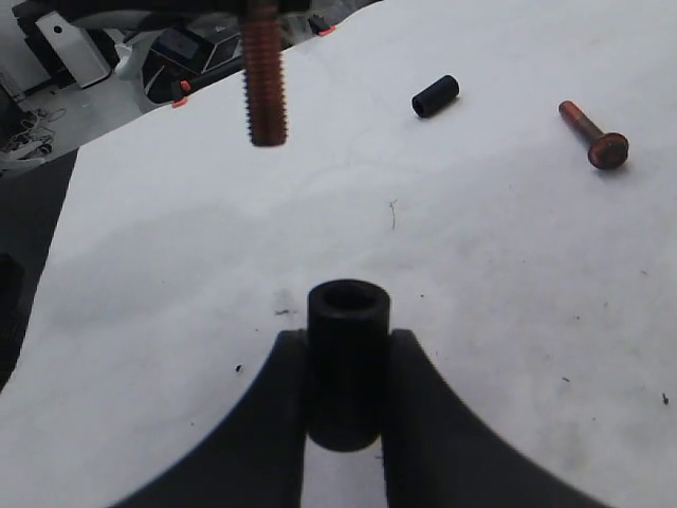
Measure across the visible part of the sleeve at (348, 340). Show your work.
Physical span: about 3.6 cm
Edge pixels: (348, 279), (348, 451)
Span in pixels = 451 - 279 = 172 px
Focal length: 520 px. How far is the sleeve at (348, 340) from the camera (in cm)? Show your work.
Depth = focal length * physical span / span in pixels = 520 * 3.6 / 172 = 10.9 cm
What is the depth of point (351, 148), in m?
0.392
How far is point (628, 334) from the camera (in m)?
0.205
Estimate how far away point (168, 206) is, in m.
0.417
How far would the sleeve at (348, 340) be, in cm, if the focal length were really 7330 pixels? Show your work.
Depth = focal length * physical span / span in pixels = 7330 * 3.6 / 172 = 153.4 cm
